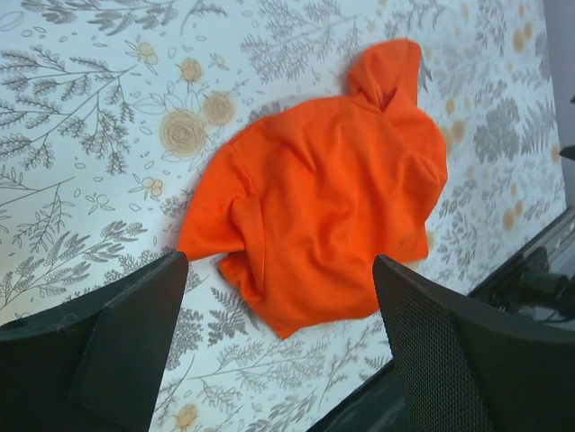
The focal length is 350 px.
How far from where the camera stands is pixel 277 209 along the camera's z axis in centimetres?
31.4

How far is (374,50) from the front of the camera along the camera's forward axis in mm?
391

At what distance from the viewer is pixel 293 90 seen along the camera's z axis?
35.9 centimetres

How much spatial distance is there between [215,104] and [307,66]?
114 mm

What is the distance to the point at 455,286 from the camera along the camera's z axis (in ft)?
1.726

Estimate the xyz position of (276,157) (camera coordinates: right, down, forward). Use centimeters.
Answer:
(-1.1, -5.4, 32.6)

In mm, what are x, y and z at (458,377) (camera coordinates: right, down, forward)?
(38, 35, 77)

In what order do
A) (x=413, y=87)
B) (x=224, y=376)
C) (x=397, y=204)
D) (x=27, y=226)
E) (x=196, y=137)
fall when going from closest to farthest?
(x=27, y=226), (x=196, y=137), (x=224, y=376), (x=397, y=204), (x=413, y=87)

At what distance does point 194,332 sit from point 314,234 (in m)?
0.138

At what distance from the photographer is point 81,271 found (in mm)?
261

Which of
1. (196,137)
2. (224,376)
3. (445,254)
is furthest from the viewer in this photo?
(445,254)

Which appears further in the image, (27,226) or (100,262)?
(100,262)

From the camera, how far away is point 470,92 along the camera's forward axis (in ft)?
1.742

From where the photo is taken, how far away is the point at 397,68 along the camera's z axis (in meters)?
0.407

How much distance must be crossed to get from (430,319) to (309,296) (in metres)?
0.225

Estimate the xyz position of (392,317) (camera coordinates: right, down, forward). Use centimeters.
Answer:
(3.6, 3.5, 12.2)

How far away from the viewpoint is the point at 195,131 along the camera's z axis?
12.02 inches

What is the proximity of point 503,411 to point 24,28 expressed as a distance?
12.81 inches

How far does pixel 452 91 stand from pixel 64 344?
22.02 inches

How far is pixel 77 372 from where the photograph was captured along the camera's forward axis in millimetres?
71

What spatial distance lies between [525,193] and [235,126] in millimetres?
568

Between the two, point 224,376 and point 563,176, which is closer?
point 224,376

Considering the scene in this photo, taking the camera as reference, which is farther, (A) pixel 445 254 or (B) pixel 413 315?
(A) pixel 445 254
